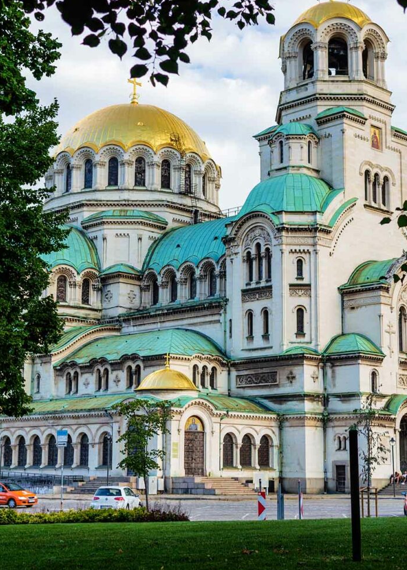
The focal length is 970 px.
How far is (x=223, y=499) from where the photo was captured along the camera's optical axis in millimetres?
48645

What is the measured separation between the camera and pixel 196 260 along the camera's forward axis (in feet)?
217

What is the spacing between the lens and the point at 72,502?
4582cm

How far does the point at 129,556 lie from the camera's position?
615 inches

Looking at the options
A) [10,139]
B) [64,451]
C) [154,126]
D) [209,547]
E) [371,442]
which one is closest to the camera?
[209,547]

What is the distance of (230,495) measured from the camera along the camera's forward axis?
50.5m

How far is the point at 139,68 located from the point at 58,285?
61.3 metres

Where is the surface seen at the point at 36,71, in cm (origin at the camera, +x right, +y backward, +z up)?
(-417, -2404, 532)

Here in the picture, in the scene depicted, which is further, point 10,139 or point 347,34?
point 347,34

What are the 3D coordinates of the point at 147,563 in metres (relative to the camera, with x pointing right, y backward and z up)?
(-0.84, -14.64, -4.20)

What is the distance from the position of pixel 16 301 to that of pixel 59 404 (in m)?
40.0

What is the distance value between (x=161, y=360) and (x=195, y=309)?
6.56 m

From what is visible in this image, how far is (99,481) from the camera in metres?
55.0

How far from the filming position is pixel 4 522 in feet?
92.1

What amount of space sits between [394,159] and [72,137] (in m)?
26.1

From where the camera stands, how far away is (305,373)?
5641cm

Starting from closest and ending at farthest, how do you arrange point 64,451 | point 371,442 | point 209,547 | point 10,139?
1. point 209,547
2. point 10,139
3. point 371,442
4. point 64,451

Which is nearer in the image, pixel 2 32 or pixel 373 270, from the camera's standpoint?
pixel 2 32

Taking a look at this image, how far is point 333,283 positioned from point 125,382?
14.6m

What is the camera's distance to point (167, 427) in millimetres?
52439

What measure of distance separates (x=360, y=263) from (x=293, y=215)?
603 cm

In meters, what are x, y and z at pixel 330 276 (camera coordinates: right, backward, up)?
(7.72, -58.69, 0.53)

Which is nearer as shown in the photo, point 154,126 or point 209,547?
point 209,547
